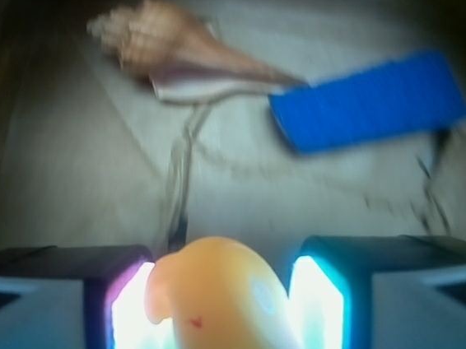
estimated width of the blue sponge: 0.025 meters
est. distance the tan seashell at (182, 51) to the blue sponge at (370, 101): 0.069 meters
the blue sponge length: 0.066 meters
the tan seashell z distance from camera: 0.098 meters
